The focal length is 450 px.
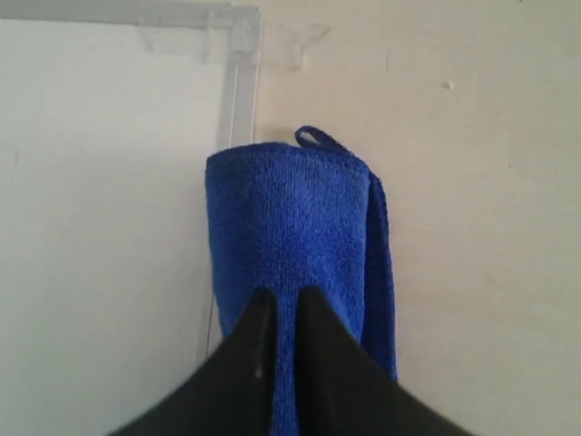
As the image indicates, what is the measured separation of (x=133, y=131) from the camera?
0.213 meters

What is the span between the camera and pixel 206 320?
18.9 centimetres

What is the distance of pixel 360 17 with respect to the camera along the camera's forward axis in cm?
23.4

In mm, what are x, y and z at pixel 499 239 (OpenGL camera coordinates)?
(93, -18, -199)

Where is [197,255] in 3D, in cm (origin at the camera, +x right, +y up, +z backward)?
(-4.0, -2.5, -19.6)

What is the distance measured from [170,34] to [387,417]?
21.3cm

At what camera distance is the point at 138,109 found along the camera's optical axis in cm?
21.6

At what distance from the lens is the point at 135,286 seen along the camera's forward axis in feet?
0.633

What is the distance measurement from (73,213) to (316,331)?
155 millimetres

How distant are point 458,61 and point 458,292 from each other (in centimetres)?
11.4

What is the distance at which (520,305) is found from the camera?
0.627ft

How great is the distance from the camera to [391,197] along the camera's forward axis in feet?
0.673

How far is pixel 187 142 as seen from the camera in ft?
0.692

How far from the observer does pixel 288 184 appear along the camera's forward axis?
0.142 meters

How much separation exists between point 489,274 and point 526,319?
22 millimetres

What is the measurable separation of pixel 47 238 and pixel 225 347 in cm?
15.1

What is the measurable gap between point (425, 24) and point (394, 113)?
5.5 cm

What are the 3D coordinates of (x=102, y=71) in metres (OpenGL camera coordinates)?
(-0.092, 0.063, -0.222)
